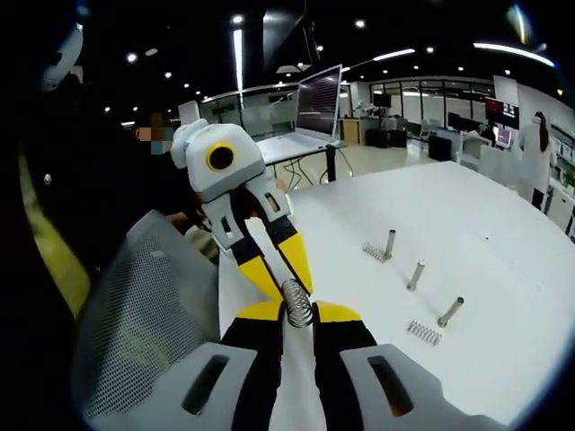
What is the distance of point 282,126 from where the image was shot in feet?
18.312

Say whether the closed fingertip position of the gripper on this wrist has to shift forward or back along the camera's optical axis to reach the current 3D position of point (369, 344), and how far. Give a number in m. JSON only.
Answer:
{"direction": "back", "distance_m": 0.064}

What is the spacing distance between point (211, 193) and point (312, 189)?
1.509 ft

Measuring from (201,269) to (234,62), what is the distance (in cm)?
524.1

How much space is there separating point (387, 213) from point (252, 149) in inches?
15.20

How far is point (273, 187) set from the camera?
0.188 m

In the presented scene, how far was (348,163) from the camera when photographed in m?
3.211

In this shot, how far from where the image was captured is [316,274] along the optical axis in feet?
1.016

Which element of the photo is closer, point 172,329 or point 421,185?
point 172,329

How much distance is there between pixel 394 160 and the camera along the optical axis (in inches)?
130.67

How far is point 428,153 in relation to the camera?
3696 millimetres

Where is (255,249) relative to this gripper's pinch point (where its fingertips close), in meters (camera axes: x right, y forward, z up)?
(-0.037, 0.028, 0.038)

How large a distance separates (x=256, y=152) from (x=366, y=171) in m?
3.034

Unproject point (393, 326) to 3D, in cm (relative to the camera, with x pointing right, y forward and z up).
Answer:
(13.3, 20.3, -14.4)

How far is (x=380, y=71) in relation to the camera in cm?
423.6

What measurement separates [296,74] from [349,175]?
440.9cm

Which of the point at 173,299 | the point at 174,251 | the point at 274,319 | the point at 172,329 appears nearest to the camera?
the point at 274,319

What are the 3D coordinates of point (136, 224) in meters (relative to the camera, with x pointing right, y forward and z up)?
(-0.238, 0.212, -0.007)

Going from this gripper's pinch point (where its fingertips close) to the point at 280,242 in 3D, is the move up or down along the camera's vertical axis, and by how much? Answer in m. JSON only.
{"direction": "up", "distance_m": 0.043}

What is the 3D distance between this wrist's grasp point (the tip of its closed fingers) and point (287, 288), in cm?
1.8

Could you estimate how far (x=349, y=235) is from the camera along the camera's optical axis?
1.270ft

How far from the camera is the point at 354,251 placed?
34.2cm

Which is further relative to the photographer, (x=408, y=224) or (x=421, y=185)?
(x=421, y=185)

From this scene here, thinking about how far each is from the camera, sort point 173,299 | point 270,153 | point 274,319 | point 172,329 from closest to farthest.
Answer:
point 274,319 < point 172,329 < point 173,299 < point 270,153

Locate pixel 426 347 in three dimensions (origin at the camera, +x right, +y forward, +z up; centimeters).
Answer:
(16.9, 16.0, -16.5)

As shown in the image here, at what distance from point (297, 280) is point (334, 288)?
15.9 centimetres
